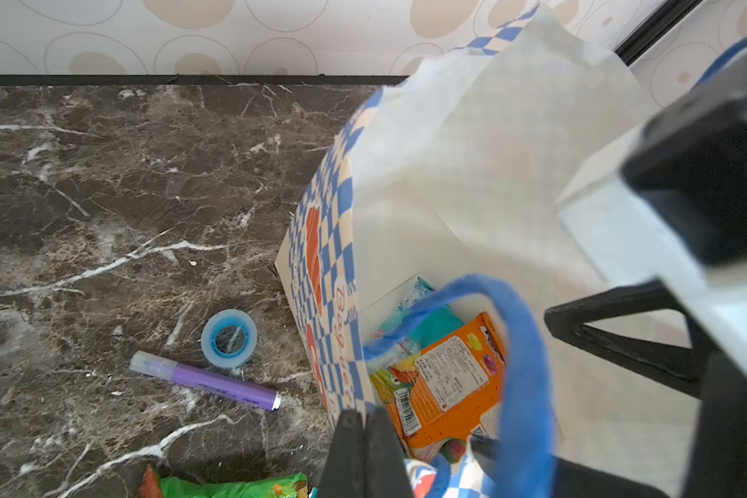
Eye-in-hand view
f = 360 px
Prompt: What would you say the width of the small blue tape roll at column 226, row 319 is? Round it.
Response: 0.05 metres.

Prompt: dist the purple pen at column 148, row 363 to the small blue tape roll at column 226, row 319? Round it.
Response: 0.07 metres.

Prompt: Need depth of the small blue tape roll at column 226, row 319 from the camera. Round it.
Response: 0.34 metres.

